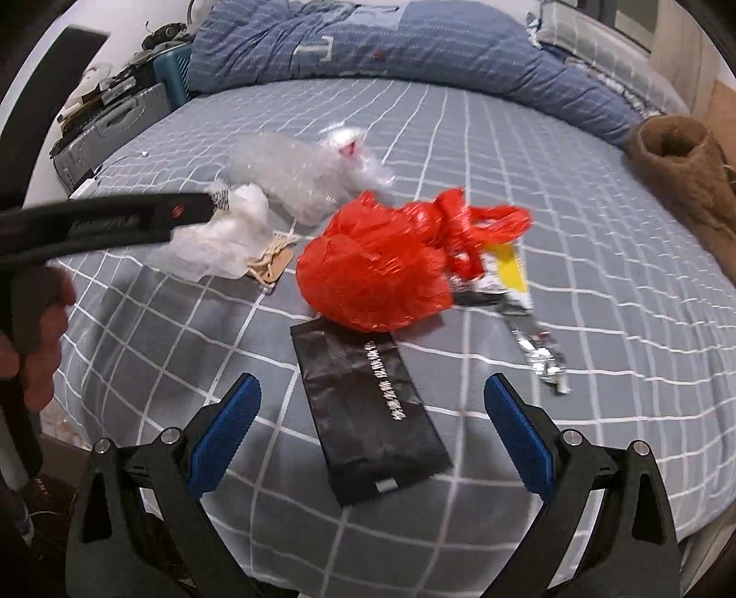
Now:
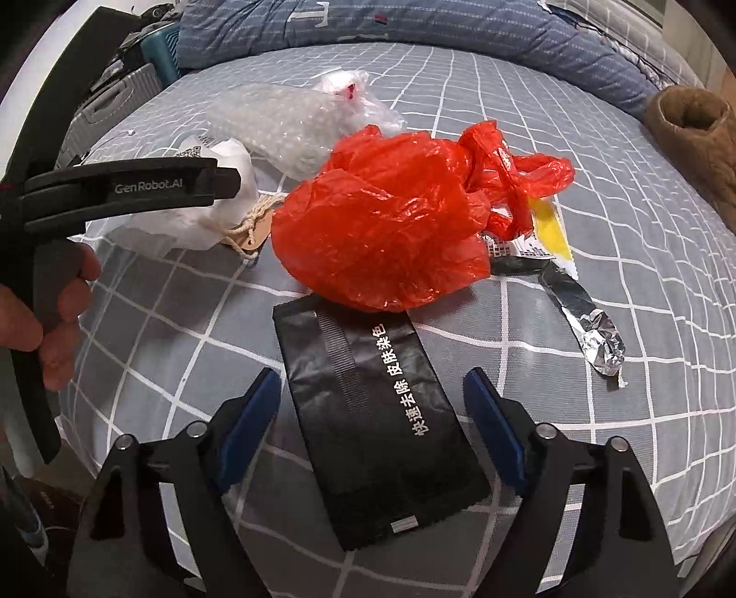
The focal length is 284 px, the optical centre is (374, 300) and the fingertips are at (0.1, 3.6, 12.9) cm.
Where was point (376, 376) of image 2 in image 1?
[367, 378]
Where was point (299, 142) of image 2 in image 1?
[310, 194]
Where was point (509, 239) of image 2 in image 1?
[470, 279]
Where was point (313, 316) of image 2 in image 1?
[321, 334]
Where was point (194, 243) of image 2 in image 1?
[224, 272]
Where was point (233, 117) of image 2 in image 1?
[253, 164]
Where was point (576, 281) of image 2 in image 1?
[527, 310]
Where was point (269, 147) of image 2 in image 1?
[285, 197]
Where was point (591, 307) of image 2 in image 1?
[539, 331]
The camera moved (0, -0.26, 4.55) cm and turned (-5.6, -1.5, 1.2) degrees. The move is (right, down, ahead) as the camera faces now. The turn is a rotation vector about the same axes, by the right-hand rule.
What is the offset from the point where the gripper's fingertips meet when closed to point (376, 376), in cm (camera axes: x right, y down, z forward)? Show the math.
In image 1: (367, 378)
Lens distortion: small
Without the rotation = (367, 378) rotated by (5.6, 1.5, -1.2) degrees = (376, 349)
Shift in y = 349 - 376 = -27 px
Pixels from centre = 349 - 300 = 49 px
Depth = (focal length * move down - pixels from centre * move ahead) / shift = (284 * (-0.26) - 49 * 4.55) / (-27) = (-73.84 - 222.95) / (-27) = -296.79 / (-27) = 11.0 cm
Right of the camera = (x - centre x) * depth / focal length = (376 - 374) * 11.0 / 284 = 0.1 cm
Down from the camera = (y - centre y) * depth / focal length = (376 - 300) * 11.0 / 284 = 2.9 cm
Offset = (right, down, depth) - fingertips = (0.1, 2.9, 11.0) - (0.1, 3.6, 12.9) = (0.0, -0.7, -1.9) cm
Would closing now pinch that exact spot? maybe
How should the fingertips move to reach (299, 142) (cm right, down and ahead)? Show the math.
In image 1: (310, 194)
Lens distortion: too large to triangulate
Estimated depth: about 15.7 cm
Right of the camera: about -4.8 cm
Down from the camera: about -10.1 cm
Offset = (right, down, depth) - fingertips = (-4.8, -10.1, 15.7) - (0.1, 3.6, 12.9) = (-4.9, -13.7, 2.8) cm
Would closing now pinch that exact spot? no
